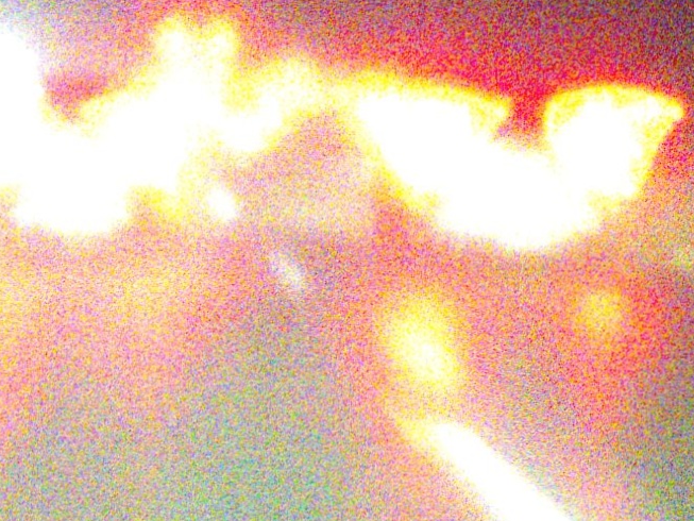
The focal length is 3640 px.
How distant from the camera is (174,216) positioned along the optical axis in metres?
29.7

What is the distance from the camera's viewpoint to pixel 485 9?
178ft

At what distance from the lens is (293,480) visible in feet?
46.1

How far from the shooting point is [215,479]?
14072 millimetres

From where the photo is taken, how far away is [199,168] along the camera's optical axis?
29.7m

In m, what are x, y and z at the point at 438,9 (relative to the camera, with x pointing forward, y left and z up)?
(54.18, -1.35, 3.72)

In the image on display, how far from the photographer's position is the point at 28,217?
2961 cm

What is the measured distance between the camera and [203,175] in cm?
2971

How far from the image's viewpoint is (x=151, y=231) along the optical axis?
2944 cm

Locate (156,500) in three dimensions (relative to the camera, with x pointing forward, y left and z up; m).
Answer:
(13.23, 0.69, -0.86)

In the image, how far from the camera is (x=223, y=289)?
1174 inches
